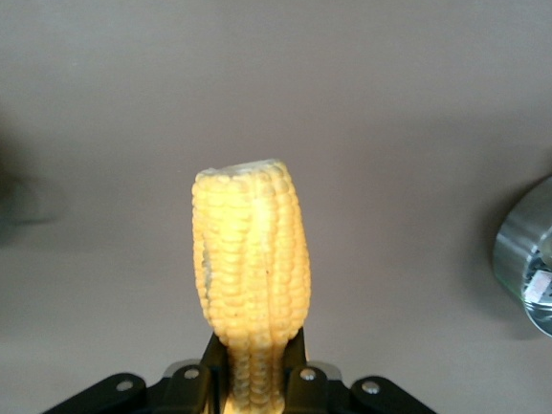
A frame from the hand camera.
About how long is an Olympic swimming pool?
50 metres
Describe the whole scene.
A black gripper holds a yellow ear of corn upright over a plain greyish surface. Part of a shiny metal container shows at the right edge, and there is a dark, blurry shape at the left edge.
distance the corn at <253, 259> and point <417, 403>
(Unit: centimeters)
6.4 cm.
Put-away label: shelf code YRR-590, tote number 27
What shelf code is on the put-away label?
The shelf code is YRR-590.
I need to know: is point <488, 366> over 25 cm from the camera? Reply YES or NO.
YES.
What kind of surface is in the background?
A plain, smooth greyish surface
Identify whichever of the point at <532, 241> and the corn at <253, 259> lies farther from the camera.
The point at <532, 241>.
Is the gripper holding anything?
Yes, there is something held between its two jaws.
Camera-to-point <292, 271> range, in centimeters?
12.7 cm.
